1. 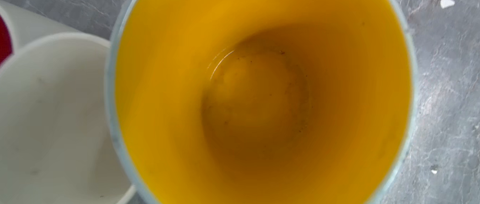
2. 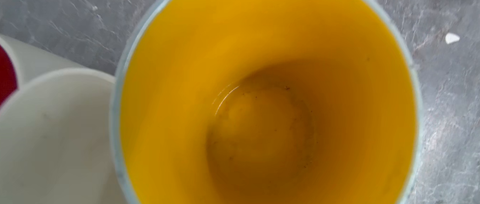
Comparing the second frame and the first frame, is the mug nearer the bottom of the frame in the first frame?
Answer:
no
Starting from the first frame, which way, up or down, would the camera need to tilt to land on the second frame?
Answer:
up
